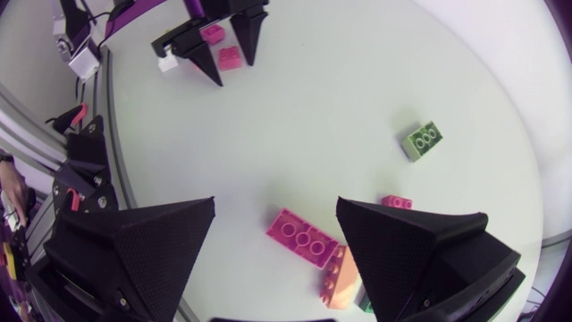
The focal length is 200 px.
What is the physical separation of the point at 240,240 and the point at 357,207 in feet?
0.466

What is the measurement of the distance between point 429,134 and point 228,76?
0.954ft

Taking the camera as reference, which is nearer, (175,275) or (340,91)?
(175,275)

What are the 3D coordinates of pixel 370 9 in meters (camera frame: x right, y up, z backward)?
(0.224, 0.345, -0.372)

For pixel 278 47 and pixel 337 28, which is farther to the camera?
pixel 337 28

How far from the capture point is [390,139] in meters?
0.233

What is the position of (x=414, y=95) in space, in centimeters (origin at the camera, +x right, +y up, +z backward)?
(21.5, 8.8, -26.3)

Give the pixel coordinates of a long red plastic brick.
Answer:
(304,239)

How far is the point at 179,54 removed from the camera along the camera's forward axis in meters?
0.187

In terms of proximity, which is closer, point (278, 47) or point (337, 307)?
point (337, 307)

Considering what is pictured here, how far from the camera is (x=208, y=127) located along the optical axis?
0.799 feet

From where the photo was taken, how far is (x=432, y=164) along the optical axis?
0.218 m

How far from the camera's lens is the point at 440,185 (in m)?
0.206

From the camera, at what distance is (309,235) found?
17.7 centimetres

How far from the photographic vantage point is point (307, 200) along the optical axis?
0.207m

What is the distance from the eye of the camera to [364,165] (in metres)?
0.221

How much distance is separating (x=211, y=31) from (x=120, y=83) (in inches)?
8.08

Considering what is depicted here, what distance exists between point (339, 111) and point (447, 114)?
20.5cm
